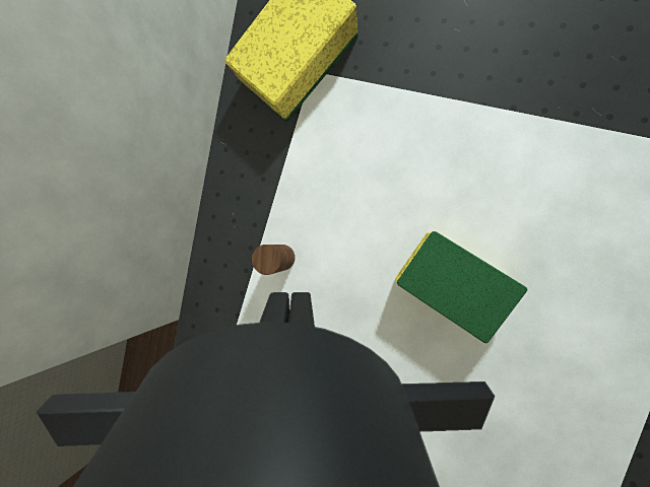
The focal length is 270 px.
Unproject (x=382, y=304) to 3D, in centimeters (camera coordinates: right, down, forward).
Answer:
(5.6, 6.0, 26.1)

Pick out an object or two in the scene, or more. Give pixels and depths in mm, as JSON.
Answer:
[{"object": "sponge", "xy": [460, 285], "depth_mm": 220}, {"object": "cylinder", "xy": [272, 259], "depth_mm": 236}]

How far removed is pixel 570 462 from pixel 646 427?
0.067 metres

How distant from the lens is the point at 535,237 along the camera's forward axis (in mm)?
236

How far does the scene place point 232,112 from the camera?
0.294m

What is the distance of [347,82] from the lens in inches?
10.57

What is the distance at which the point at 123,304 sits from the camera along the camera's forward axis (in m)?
0.503

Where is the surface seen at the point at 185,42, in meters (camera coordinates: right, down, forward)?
(-0.273, -0.394, 0.522)

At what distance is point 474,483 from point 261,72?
427mm

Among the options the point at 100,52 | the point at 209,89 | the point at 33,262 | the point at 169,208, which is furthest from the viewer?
the point at 209,89

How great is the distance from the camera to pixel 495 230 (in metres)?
0.243

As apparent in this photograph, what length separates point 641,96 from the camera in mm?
225

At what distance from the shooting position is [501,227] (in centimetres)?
24.2

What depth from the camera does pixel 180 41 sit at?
0.510m

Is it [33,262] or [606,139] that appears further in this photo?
[33,262]

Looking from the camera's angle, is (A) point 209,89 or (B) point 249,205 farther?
(A) point 209,89

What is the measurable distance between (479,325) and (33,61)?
22.11 inches

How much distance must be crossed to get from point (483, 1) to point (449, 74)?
0.071m
